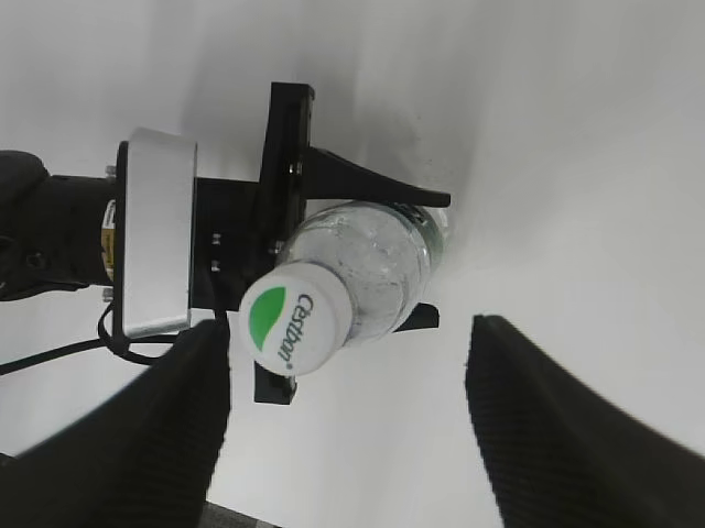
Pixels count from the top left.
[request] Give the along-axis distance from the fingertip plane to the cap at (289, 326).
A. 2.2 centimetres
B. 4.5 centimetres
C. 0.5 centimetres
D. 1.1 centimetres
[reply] A
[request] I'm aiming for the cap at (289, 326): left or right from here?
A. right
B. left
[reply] B
